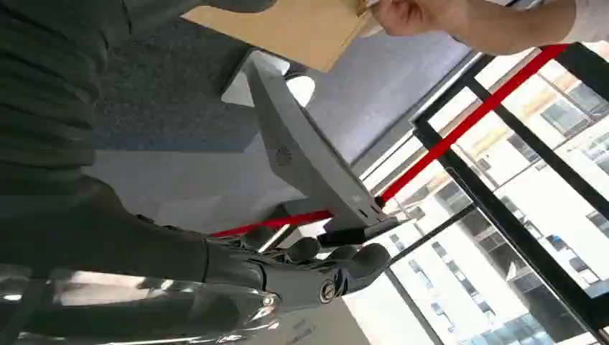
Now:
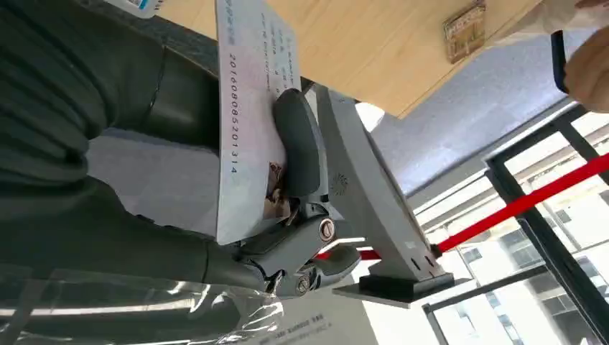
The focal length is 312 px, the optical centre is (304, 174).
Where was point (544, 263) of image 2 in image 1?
[471, 202]
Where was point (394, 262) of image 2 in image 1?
[345, 215]
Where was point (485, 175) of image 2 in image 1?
[414, 134]
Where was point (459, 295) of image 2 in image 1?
[410, 246]
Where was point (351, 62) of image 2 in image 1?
[272, 20]
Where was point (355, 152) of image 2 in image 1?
[293, 125]
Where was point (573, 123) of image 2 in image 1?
[476, 77]
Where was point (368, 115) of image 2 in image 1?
[300, 91]
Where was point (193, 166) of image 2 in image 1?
[132, 167]
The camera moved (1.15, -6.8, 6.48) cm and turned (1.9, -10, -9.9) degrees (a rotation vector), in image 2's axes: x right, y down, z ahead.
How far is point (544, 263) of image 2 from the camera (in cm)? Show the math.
In image 1: (471, 202)
Lens distortion: small
Corrected for the turn = (471, 202) rotated by (-1.9, 10, 9.9) degrees = (540, 253)
Shift in y = 253 - 263 = -10 px
Pixels from centre = 253 - 174 = 79 px
Depth = (focal length * move down - pixels from centre * move ahead) / shift = (312 * (-6.8) - 79 * 6.48) / (-10) = (-2121.6 - 511.92) / (-10) = -2633.52 / (-10) = 263.4 cm
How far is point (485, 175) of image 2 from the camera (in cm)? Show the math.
In image 1: (414, 134)
Lens distortion: small
Corrected for the turn = (414, 134) rotated by (-1.9, 10, 9.9) degrees = (484, 168)
Shift in y = 168 - 175 = -7 px, too small to triangulate
Estimated depth ~ 308.6 cm
